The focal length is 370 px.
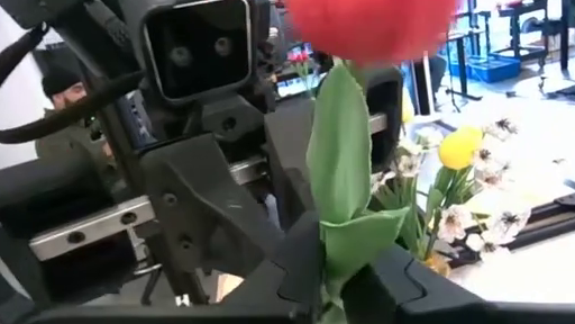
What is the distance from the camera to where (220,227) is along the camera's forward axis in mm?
120

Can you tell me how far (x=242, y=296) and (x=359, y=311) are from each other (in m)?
0.034

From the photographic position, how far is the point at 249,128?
156 mm

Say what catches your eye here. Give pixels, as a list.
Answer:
- bloom (375, 10)

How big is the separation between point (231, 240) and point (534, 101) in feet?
13.635

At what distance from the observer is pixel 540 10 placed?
401.3 cm

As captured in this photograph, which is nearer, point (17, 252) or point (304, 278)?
point (304, 278)

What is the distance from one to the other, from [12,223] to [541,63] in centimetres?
522.3

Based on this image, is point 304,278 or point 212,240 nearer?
point 304,278

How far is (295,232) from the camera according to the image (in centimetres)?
8.9

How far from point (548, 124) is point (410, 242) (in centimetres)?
312.8

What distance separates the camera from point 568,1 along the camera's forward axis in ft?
10.940

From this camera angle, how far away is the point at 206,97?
6.23 inches

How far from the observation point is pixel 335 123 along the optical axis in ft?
0.271

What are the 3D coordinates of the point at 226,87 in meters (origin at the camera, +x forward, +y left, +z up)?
(0.158, 0.026, 0.032)

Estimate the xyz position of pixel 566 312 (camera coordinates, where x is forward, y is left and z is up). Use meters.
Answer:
(0.034, -0.027, -0.014)

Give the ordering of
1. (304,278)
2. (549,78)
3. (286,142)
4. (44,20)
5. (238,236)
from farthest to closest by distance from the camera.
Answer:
(549,78)
(44,20)
(286,142)
(238,236)
(304,278)

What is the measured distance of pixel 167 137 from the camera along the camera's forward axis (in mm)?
157
